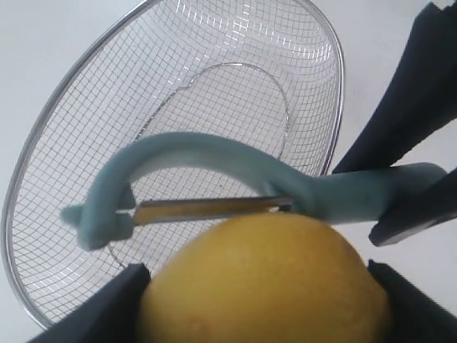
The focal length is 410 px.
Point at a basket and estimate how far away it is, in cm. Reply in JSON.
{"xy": [238, 50], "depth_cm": 37.6}
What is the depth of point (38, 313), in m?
0.27
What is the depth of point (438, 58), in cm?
13.9
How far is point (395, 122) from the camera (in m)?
0.16
